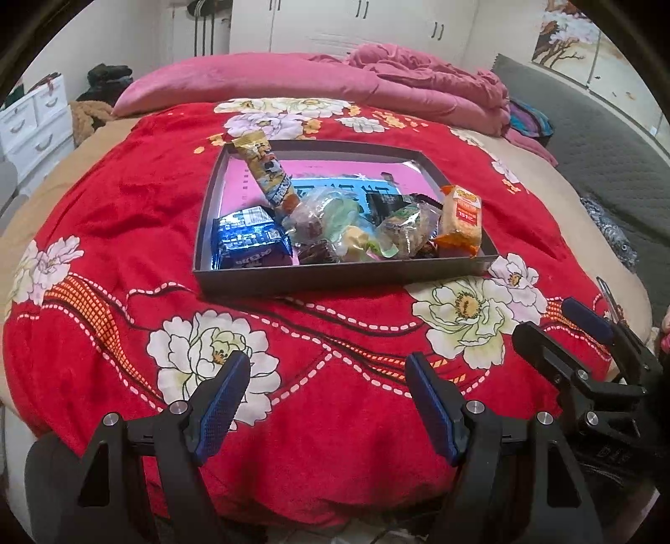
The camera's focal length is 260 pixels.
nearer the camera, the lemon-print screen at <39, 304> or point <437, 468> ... Not in view
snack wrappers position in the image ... <251, 242>
